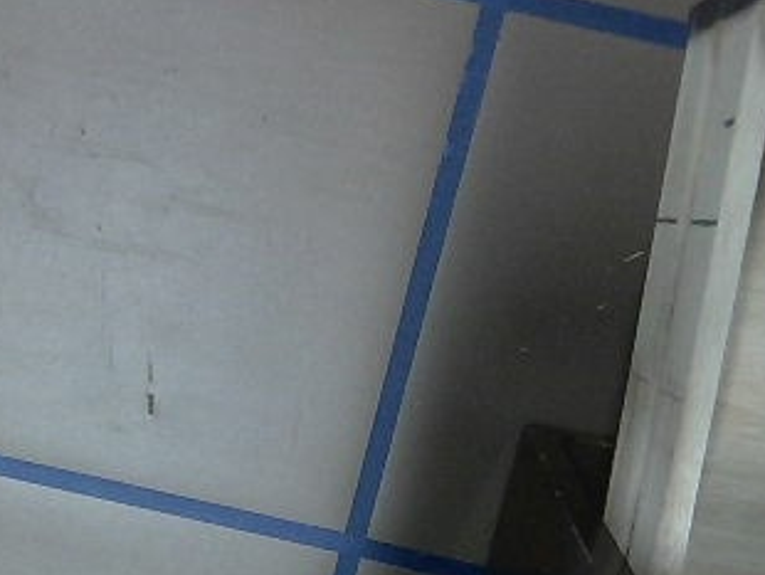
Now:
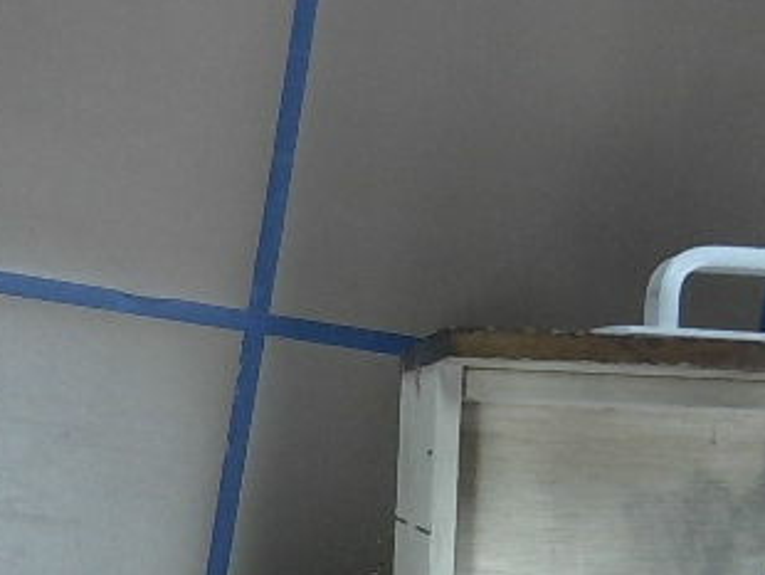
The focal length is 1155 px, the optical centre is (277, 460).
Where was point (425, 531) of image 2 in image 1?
[709, 223]
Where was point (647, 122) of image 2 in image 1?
out of view
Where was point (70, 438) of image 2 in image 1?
[269, 121]
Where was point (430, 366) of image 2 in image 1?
[742, 12]
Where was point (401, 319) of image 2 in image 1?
[671, 0]
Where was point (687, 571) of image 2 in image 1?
out of view
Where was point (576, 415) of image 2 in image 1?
out of view
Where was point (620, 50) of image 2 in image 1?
out of view
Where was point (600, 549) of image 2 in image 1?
out of view
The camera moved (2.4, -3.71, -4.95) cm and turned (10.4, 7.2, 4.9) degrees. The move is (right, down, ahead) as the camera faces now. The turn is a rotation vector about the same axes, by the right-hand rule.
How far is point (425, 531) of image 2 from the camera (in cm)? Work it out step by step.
Same point in image 1: (709, 223)
Lens distortion: small
With the camera's turn undone = (709, 223) rotated by (-10.4, -7.2, -4.9) degrees = (531, 413)
Parallax in y = 413 - 531 = -118 px
Pixels from centre = 413 - 460 = -47 px
Depth = (focal length * move down - pixels from centre * move ahead) / parallax = (1155 * (-3.71) - (-47) * (-4.95)) / (-118) = (-4285.05 - 232.65) / (-118) = -4517.7 / (-118) = 38.3 cm
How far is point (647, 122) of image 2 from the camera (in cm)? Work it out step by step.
Same point in image 1: out of view, so can't triangulate
Estimated depth: about 52.2 cm
